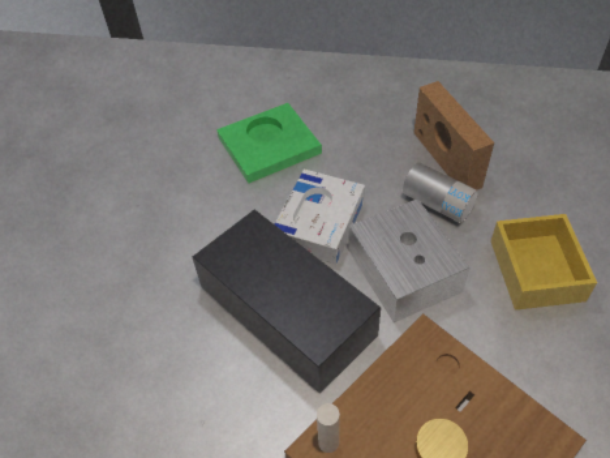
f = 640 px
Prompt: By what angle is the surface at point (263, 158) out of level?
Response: 1°

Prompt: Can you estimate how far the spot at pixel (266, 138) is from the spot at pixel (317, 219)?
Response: 128 millimetres

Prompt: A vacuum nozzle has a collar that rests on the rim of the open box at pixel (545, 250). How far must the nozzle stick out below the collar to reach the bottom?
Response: 25 millimetres

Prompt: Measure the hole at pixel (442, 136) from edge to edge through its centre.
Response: 30 millimetres

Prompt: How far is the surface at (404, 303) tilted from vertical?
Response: 1°

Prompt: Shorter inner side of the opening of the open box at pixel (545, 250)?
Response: 54 millimetres

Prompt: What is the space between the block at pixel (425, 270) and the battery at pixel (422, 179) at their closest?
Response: 17 millimetres

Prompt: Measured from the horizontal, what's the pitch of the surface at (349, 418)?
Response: 0°

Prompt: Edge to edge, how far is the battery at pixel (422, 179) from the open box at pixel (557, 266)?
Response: 30 millimetres

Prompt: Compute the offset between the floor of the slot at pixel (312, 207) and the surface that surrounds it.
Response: 9 millimetres

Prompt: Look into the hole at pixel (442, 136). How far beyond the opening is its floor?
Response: 12 millimetres

